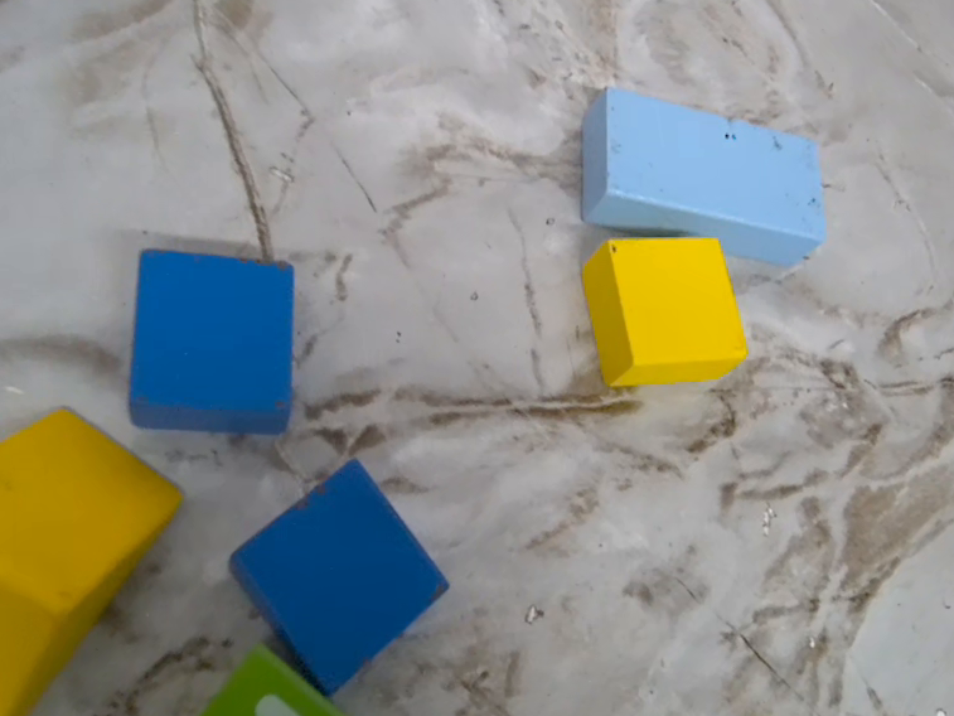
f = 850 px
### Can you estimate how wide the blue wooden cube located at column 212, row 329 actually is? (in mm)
around 29 mm

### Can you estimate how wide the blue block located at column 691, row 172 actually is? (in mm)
around 30 mm

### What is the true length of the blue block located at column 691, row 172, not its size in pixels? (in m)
around 0.065 m

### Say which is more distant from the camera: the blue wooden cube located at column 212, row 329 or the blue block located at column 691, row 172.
the blue block

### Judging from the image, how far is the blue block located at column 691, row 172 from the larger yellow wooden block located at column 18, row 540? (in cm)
around 16.6 cm

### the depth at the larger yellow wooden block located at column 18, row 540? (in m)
around 0.135 m

